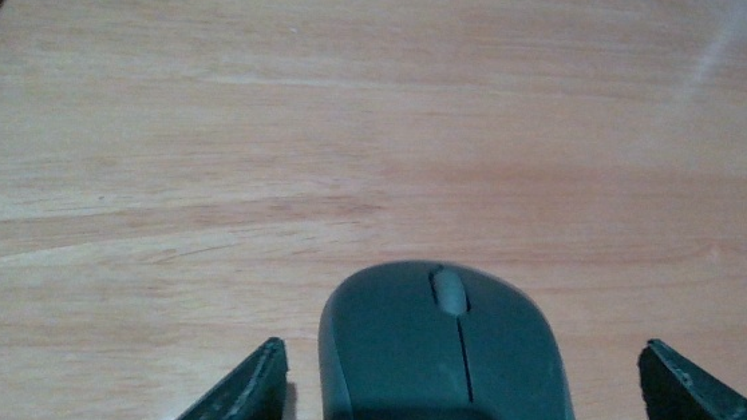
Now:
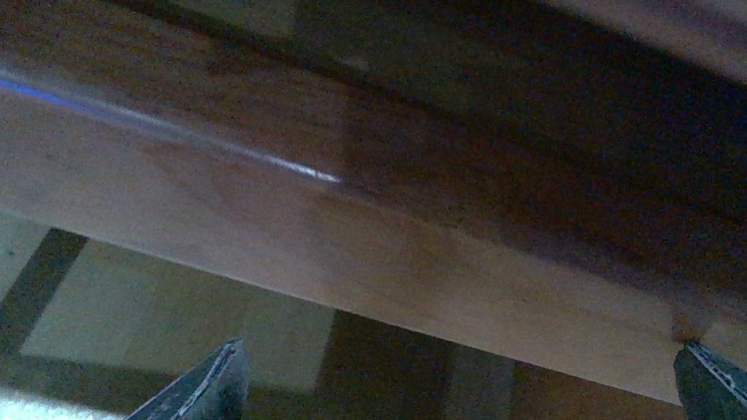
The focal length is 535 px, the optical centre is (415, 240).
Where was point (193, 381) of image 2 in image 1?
on the gripper
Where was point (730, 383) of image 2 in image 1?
on the gripper
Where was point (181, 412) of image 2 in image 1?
on the gripper
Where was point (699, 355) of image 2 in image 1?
on the gripper
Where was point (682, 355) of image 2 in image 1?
on the gripper
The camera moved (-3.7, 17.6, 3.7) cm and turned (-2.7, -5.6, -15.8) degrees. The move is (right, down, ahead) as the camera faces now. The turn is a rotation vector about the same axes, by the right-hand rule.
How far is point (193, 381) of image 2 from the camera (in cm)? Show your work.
In image 1: it moves with the camera, so can't triangulate
Depth ≈ 8.5 cm
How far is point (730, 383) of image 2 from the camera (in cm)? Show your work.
In image 1: it moves with the camera, so can't triangulate
Depth ≈ 8.5 cm
